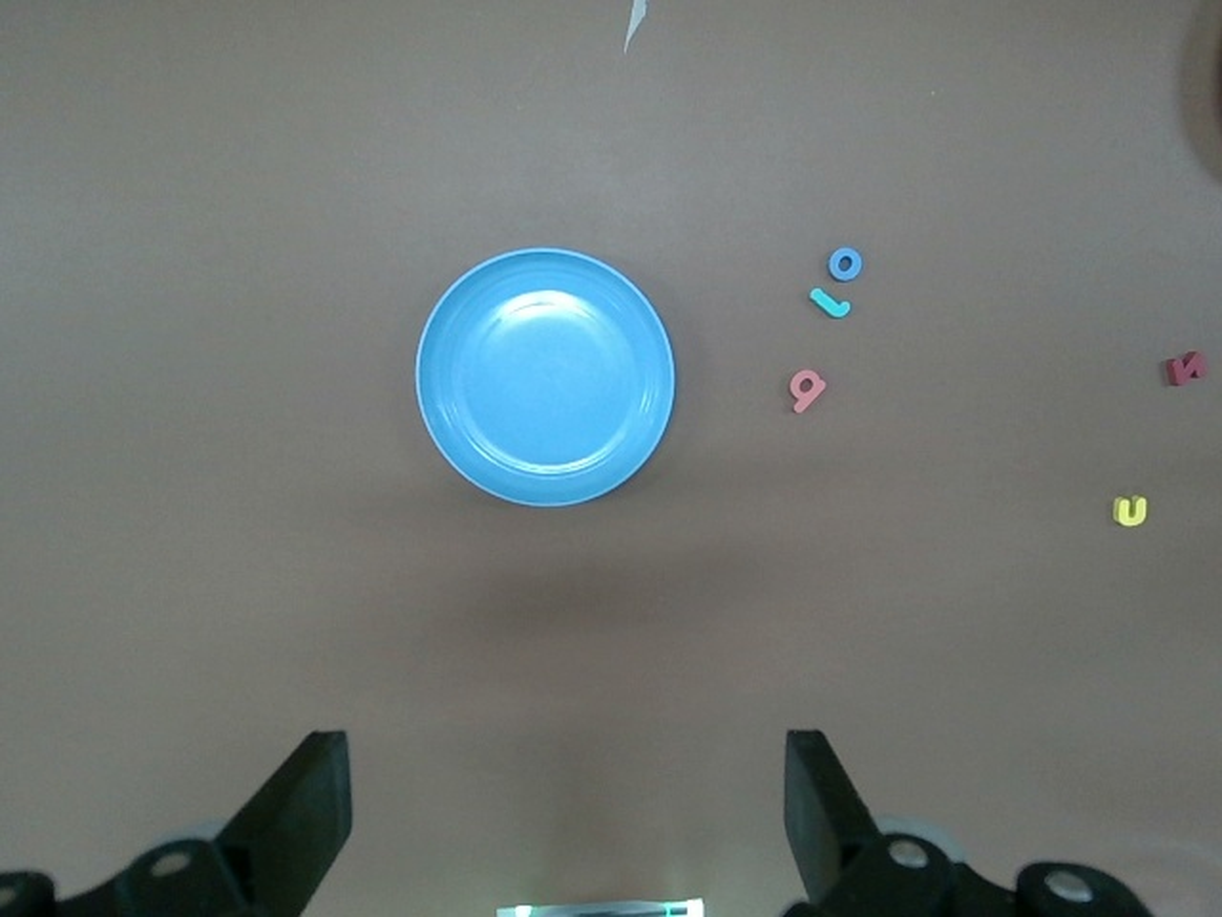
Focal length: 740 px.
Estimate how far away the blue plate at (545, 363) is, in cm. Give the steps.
Real size ≈ 19.7 cm
Opposite edges: (545, 249), (545, 505)
Size in pixels = 505 - 249 = 256 px
Depth = focal length * real size / size in pixels = 740 * 19.7 / 256 = 56.9 cm
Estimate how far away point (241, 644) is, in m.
0.631
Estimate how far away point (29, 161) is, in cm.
54.9
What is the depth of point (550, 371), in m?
0.585
